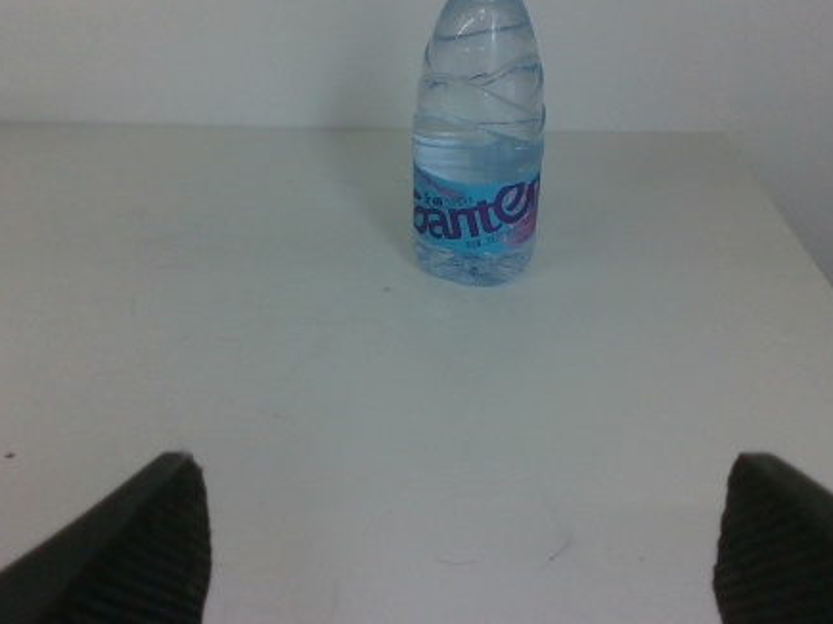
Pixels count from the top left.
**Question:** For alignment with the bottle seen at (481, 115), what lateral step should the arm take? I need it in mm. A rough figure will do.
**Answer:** Right by 19 mm

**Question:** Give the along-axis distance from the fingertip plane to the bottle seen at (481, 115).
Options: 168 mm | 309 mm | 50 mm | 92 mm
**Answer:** 309 mm

